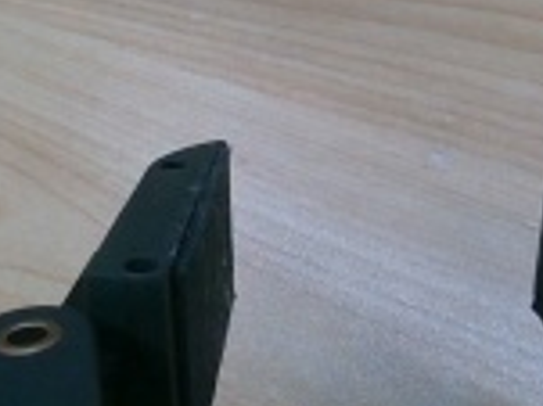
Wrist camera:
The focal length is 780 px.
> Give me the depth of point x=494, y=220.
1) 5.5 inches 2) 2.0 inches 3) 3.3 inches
1
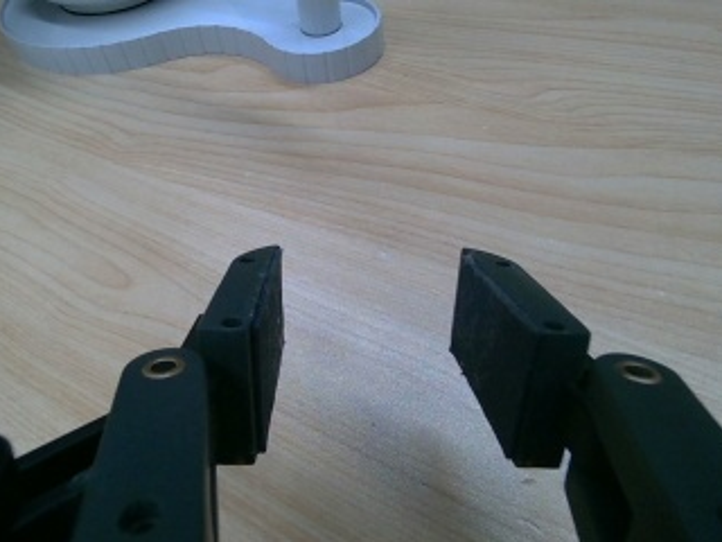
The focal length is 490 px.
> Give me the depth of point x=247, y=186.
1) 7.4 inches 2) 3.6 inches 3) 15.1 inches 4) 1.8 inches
1
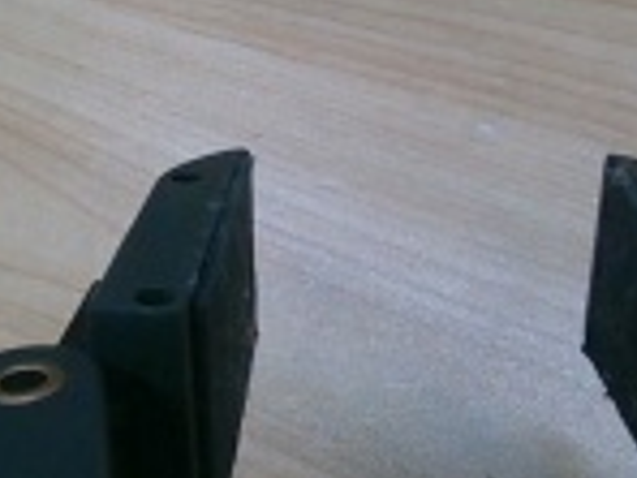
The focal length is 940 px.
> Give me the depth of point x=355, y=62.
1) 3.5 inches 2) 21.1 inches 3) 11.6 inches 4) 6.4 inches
4
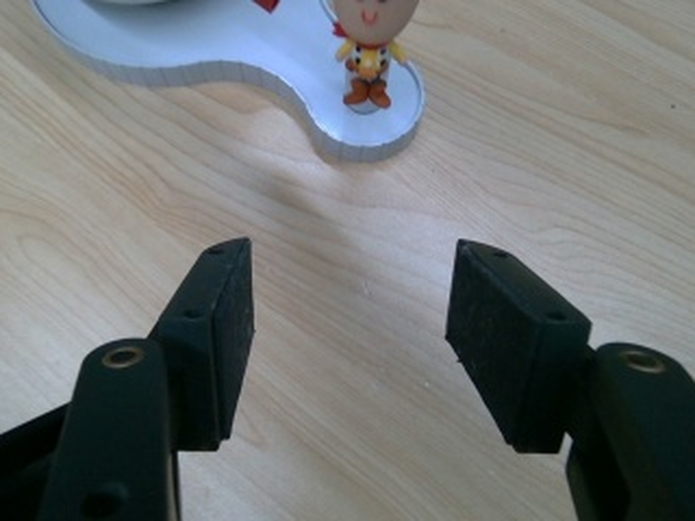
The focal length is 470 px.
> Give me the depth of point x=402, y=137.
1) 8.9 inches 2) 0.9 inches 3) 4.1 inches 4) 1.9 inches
1
